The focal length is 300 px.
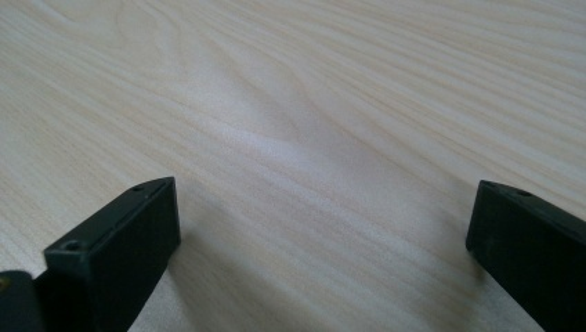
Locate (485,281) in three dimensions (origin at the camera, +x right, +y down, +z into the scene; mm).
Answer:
(59, 35, 91)

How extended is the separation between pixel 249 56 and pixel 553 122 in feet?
0.414

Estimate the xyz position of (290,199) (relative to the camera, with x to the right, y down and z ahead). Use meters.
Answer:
(0.000, 0.011, 0.103)

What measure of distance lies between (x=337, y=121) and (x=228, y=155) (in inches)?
1.73

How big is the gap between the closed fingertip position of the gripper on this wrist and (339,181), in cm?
1.1

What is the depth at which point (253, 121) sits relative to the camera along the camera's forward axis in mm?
118

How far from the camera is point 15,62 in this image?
5.23 inches

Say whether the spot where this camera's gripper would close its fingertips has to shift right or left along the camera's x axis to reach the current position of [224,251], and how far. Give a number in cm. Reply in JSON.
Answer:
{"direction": "left", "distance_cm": 3.0}

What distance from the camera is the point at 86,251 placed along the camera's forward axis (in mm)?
52

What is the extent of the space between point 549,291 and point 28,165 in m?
0.161

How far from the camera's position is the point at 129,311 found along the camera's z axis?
63 millimetres

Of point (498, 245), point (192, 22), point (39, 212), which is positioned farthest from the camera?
point (192, 22)

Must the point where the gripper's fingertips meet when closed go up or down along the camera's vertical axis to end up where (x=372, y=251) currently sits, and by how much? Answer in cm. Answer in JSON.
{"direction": "down", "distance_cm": 1.8}

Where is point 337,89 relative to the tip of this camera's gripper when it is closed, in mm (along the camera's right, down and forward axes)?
(10, -40, 12)

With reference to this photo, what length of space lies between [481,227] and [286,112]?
0.249 feet

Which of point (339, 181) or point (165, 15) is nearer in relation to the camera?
point (339, 181)

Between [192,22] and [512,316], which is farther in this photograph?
[192,22]

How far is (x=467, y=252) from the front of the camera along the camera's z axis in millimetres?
94

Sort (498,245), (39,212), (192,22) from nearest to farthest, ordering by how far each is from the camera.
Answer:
(498,245) < (39,212) < (192,22)

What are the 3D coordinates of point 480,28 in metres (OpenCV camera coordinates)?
(0.089, -0.065, 0.140)

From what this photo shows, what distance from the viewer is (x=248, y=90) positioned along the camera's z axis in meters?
0.124

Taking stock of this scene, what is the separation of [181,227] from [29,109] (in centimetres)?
8.5

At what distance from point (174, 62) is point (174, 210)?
78 mm

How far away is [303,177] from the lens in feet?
0.349

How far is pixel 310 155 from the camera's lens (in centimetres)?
11.0

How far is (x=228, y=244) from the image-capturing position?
0.316 ft
